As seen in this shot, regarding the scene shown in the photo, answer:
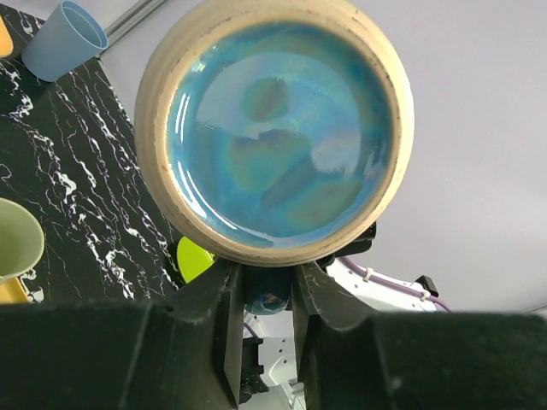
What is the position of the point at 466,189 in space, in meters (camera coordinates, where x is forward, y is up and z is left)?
(0.699, 0.040, -0.405)

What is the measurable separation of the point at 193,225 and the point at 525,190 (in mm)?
786

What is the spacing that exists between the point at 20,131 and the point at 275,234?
57.1 centimetres

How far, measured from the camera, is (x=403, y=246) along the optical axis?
752mm

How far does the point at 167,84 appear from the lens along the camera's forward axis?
0.09m

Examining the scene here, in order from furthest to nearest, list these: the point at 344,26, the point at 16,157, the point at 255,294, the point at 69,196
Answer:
1. the point at 69,196
2. the point at 16,157
3. the point at 255,294
4. the point at 344,26

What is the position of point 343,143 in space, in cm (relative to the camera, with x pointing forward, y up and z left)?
(10.5, 2.0, -2.1)

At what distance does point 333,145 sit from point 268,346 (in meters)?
0.49

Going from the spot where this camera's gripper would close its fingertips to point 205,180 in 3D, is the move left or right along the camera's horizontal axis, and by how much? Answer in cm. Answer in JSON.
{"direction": "left", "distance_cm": 2.0}

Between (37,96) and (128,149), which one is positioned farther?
(128,149)

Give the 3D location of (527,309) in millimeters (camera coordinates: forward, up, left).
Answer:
(724, -223, -556)

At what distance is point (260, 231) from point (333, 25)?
6.5 cm

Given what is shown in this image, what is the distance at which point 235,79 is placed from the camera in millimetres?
100

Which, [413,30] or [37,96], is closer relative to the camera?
[37,96]

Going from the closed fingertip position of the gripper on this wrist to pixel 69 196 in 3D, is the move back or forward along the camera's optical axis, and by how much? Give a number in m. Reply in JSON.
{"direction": "forward", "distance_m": 0.385}

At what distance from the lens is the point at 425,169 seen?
0.71m

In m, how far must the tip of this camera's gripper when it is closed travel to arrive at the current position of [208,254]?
0.67

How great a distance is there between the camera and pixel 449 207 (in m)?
0.71

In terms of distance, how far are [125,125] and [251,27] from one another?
755 millimetres

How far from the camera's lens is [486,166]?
2.237ft

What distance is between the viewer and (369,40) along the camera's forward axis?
0.09m

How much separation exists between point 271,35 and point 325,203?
0.173 feet

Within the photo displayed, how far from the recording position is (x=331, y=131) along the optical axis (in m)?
0.10

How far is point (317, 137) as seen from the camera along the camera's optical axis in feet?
0.34

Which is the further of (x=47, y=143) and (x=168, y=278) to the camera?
(x=168, y=278)

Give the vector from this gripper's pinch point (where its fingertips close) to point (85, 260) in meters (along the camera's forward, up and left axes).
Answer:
(0.357, -0.062, 0.287)

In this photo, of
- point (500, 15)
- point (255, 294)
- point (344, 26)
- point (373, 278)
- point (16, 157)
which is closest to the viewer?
point (344, 26)
